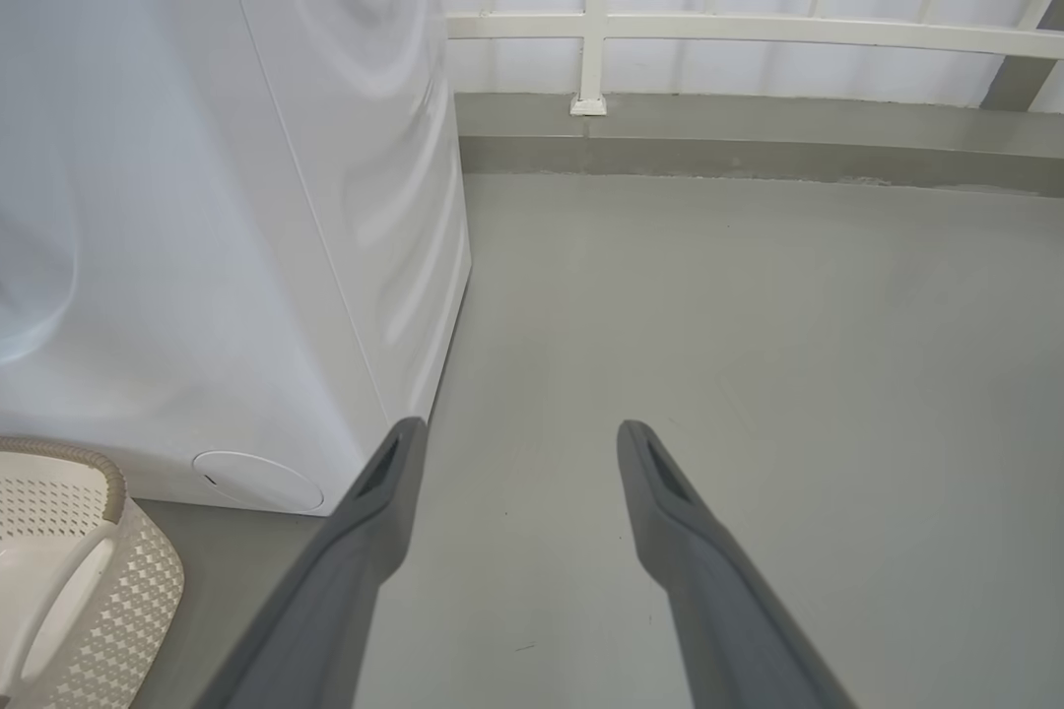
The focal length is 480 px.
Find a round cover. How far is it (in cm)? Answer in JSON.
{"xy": [254, 480], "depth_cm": 39.0}
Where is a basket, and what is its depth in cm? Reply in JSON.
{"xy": [143, 581], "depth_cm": 35.0}
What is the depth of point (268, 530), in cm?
44.7
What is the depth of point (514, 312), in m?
0.63
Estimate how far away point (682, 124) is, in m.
0.85
